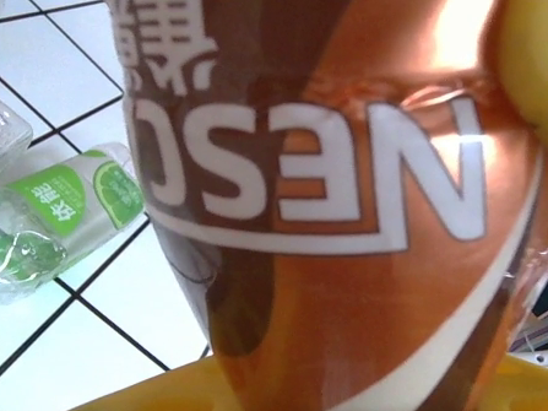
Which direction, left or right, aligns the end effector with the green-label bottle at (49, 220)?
left
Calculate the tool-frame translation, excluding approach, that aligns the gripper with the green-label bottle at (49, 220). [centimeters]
left by 17.2 / down by 6.4
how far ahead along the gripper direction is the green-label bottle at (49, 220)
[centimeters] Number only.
16.9
